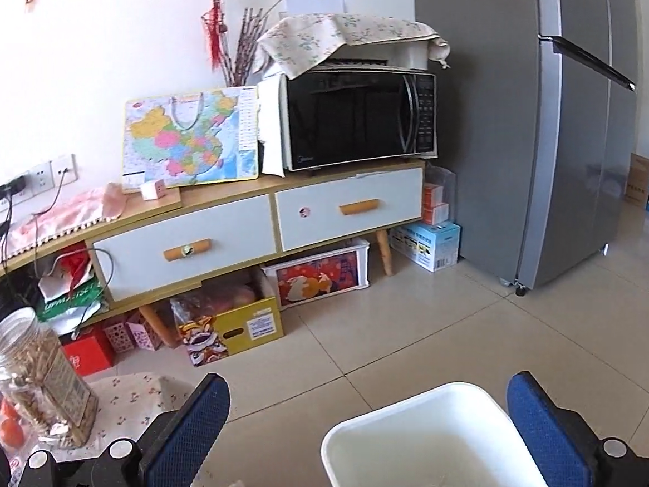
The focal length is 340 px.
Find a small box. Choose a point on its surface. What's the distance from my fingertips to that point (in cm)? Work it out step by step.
Where the fingertips would meet: at (373, 376), depth: about 12.9 cm
Small box: at (433, 246), depth: about 118.6 cm
Ahead = object depth - fingertip depth = 118.6 - 12.9 = 105.7 cm
Right of the fingertips: about 21.8 cm
Down from the fingertips: about -16.0 cm
Distance = sqrt(ahead^2 + right^2 + down^2) = sqrt(105.7^2 + 21.8^2 + (-16.0)^2) = 109.1 cm
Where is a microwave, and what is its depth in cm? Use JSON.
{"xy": [340, 113], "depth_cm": 77.8}
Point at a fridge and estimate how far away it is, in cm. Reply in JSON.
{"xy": [538, 85], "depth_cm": 75.5}
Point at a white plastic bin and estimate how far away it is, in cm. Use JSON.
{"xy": [436, 449], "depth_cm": 46.7}
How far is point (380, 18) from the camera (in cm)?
67.2
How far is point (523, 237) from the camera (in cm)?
99.2
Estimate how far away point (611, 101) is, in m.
0.90
